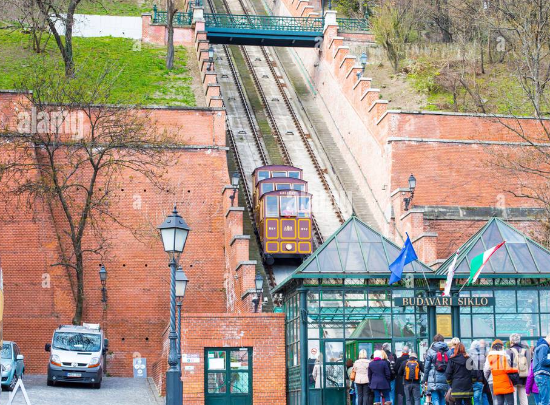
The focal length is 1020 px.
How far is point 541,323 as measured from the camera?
2141 cm

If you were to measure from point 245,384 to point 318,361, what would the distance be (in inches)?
125

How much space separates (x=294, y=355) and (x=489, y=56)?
87.2 feet

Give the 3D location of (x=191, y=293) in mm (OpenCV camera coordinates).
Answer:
(-2705, 2966, 33424)

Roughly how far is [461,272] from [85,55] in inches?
1010

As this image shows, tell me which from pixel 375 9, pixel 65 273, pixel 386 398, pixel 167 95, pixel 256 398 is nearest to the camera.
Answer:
pixel 386 398

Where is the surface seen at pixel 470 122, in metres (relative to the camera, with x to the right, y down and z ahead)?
(7.05, -2.89, 36.79)

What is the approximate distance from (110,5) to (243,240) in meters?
24.3

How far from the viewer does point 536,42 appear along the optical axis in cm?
3425

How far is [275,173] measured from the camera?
35793 mm

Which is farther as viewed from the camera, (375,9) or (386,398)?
(375,9)

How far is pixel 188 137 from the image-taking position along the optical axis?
3609 centimetres

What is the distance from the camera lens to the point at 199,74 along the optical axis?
140ft

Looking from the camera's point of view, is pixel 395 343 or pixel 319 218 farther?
pixel 319 218

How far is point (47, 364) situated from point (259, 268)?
737 centimetres

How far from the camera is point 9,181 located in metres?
33.0

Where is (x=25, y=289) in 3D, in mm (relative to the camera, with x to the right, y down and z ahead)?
(-7750, 2723, 32149)

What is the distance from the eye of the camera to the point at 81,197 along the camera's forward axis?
33793mm

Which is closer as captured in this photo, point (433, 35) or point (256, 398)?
point (256, 398)

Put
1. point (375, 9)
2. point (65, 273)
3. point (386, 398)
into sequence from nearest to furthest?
point (386, 398)
point (65, 273)
point (375, 9)

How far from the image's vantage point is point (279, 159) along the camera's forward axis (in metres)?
40.3

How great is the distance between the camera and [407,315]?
860 inches

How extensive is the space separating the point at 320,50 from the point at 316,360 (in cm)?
2640
